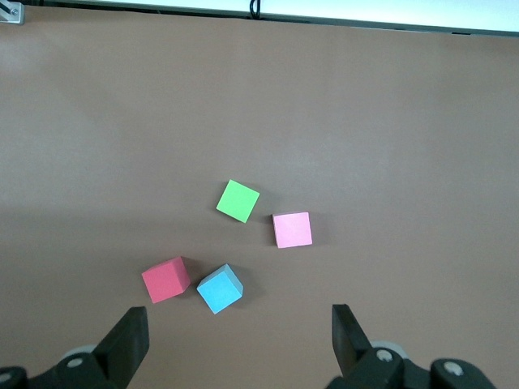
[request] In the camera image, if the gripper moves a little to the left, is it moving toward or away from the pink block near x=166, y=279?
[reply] Toward
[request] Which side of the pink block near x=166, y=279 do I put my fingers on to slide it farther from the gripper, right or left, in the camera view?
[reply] Right
